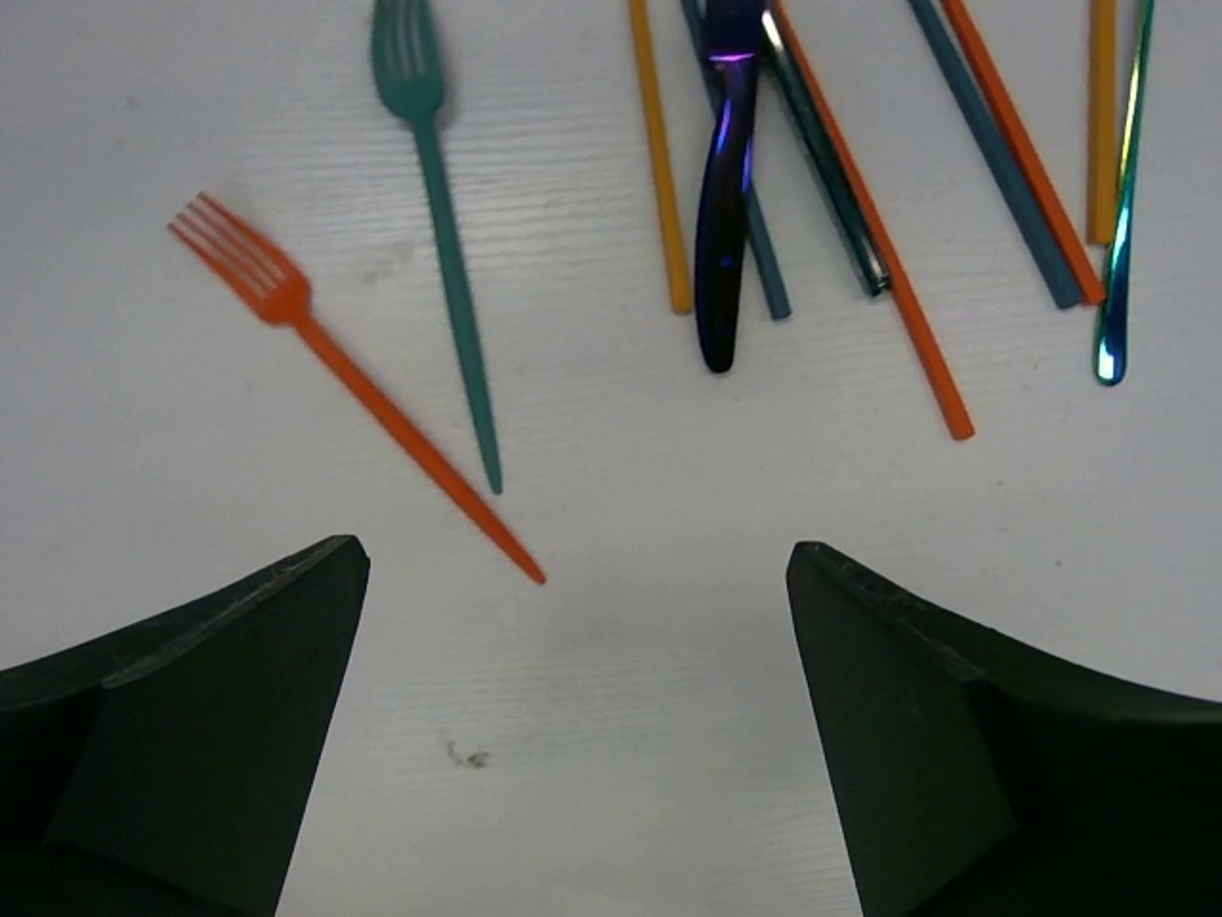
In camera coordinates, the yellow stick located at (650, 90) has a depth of 10 in.
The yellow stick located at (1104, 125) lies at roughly 10 in from the camera.
